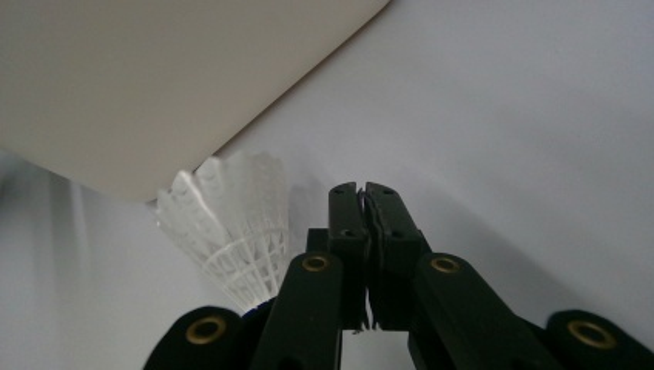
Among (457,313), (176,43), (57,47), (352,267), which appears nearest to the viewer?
(457,313)

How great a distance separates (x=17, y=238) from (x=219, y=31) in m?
0.26

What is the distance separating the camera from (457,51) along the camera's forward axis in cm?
18.1

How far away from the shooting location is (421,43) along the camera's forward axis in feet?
0.64

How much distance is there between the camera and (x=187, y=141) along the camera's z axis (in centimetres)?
19.1

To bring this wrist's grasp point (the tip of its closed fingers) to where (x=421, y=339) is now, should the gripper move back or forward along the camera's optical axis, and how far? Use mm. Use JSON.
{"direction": "back", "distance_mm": 49}

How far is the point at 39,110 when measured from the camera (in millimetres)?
143

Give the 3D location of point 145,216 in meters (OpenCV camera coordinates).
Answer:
(-0.120, 0.021, 0.221)

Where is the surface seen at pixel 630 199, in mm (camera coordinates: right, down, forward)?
(108, 5, 118)

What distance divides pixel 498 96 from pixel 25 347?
12.27 inches

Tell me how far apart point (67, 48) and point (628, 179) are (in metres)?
0.22

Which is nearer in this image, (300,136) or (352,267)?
(352,267)

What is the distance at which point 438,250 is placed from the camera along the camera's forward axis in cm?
13.7

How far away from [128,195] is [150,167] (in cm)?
2.6

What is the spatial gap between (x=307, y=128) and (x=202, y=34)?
0.239 ft

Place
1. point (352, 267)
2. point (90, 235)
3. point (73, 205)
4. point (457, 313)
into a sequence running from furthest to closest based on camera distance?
point (73, 205)
point (90, 235)
point (352, 267)
point (457, 313)

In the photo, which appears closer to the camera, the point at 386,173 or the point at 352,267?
the point at 352,267

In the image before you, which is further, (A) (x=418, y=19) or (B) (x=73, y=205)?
(B) (x=73, y=205)

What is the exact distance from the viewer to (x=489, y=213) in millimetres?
135

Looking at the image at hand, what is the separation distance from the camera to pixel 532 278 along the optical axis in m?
0.12

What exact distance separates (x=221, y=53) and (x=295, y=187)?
3.09 inches

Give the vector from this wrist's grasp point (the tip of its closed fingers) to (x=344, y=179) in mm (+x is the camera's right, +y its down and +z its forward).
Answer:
(0, -9, 59)

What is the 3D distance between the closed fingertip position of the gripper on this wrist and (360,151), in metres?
0.07

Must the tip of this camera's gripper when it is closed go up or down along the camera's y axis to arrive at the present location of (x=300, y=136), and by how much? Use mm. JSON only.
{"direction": "up", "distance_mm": 35}

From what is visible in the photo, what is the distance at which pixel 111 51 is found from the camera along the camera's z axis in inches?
5.62

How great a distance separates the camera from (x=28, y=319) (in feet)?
0.73

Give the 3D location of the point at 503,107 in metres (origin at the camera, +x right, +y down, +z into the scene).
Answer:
(0.082, -0.036, 0.154)
